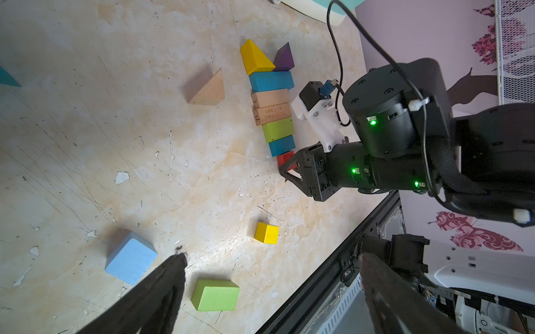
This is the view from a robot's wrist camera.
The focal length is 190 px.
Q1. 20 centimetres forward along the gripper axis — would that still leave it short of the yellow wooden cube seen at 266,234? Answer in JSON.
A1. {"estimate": false}

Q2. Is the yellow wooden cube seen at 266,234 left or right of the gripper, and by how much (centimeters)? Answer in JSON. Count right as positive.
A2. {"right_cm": -0.4}

